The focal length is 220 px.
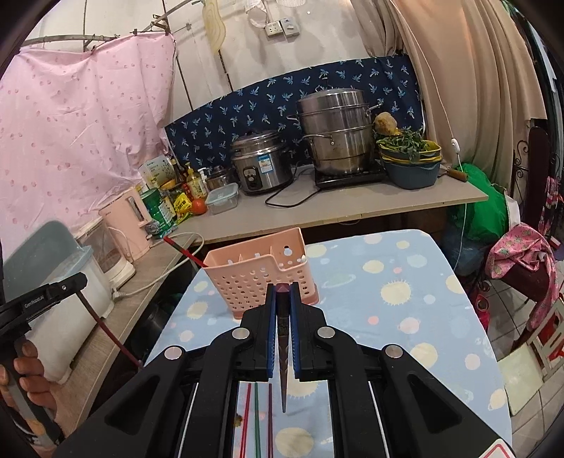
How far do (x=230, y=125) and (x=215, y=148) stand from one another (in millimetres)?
173

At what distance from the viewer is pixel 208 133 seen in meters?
1.10

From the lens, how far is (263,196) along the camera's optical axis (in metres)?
0.93

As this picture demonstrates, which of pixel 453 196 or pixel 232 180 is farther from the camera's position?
pixel 232 180

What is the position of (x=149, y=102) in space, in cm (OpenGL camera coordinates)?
(-74.9, 75.0, -87.3)

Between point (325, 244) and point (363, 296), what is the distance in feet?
0.70

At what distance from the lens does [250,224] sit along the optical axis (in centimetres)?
72.7

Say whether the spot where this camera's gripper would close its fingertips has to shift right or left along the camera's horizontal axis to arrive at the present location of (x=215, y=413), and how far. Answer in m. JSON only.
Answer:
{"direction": "left", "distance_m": 0.018}

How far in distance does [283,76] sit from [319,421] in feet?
4.05

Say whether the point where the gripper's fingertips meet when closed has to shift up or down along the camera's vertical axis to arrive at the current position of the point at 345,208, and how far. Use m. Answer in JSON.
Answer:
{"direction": "up", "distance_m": 0.123}

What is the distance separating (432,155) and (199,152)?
1196 mm

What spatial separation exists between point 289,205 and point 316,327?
70.1cm

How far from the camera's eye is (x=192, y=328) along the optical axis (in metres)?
0.44

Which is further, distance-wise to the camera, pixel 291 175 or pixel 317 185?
pixel 291 175

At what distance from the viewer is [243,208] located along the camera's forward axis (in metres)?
0.87

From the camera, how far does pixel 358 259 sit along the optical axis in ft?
1.60

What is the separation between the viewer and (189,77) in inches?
38.61

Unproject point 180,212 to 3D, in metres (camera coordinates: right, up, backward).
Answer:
(-0.497, 0.118, -0.969)

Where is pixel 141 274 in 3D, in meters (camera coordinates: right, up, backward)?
(-0.455, -0.121, -0.584)

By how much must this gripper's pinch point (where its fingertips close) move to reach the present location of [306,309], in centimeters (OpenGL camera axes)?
(0.9, 0.5, 3.8)

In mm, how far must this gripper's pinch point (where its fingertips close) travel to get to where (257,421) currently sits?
266

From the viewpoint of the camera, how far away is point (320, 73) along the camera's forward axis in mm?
839

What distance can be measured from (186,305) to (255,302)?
0.774 ft

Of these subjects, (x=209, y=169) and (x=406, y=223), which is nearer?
(x=406, y=223)

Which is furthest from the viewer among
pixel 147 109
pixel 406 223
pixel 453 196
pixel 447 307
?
pixel 147 109

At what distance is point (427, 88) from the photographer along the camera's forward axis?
2.207ft

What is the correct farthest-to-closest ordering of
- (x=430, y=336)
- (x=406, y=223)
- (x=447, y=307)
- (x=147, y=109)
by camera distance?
1. (x=147, y=109)
2. (x=406, y=223)
3. (x=447, y=307)
4. (x=430, y=336)
